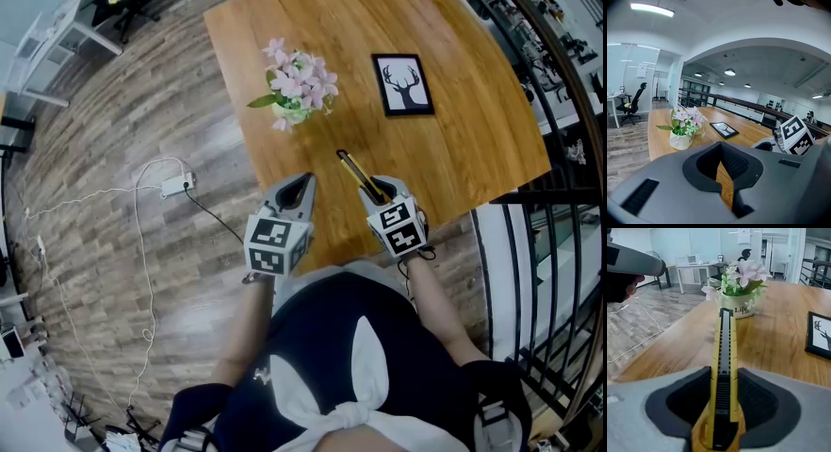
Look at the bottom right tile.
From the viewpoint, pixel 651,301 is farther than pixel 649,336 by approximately 102.6 centimeters.
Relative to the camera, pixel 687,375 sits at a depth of 9.1 centimeters.
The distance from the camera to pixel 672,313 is 197.7 centimeters.
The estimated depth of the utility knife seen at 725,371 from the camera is 11.8 centimeters.
